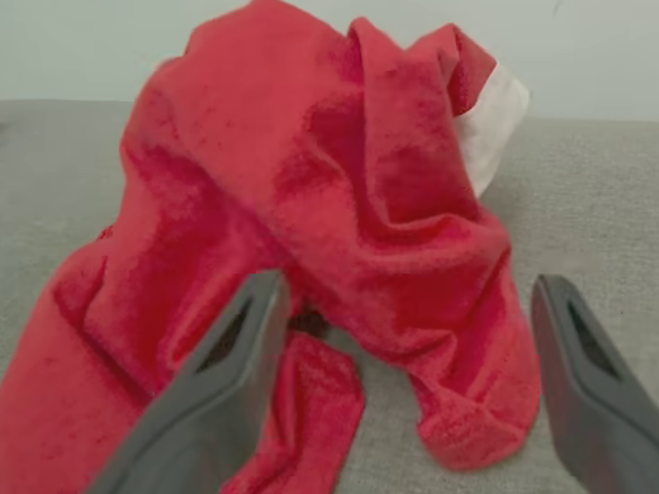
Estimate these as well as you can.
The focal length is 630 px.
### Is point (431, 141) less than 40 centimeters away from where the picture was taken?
Yep

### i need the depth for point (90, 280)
19.6 centimeters

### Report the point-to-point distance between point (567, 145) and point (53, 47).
72.7 centimeters

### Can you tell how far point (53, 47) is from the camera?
83.6 centimeters

